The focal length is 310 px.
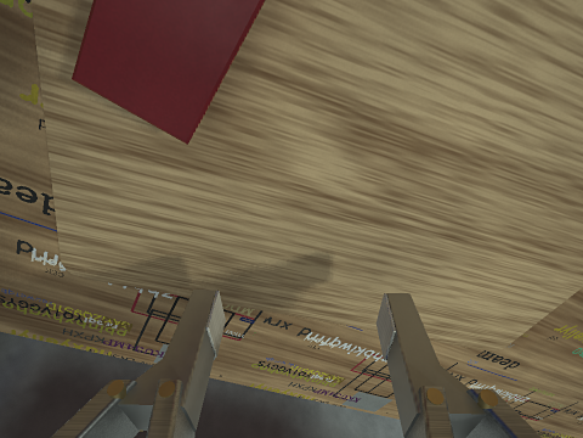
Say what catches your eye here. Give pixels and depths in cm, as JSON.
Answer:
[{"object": "block", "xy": [163, 56], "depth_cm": 7.8}]

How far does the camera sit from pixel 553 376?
243mm

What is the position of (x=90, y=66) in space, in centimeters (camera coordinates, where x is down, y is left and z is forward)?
(-3.8, 5.1, 7.9)

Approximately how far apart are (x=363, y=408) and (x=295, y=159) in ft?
0.774

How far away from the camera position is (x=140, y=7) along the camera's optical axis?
0.072m

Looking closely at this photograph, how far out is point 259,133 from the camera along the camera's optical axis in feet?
0.380

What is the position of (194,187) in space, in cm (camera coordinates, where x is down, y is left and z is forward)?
(-1.3, 4.0, 12.8)

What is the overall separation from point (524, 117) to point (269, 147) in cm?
9.6

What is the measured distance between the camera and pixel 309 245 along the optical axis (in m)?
0.149

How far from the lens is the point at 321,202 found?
0.444 feet

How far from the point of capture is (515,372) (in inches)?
9.31

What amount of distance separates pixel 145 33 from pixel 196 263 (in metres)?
0.103

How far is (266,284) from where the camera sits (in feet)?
0.539

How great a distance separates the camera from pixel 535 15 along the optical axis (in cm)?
9.7

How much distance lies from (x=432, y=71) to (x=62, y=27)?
11.8 cm
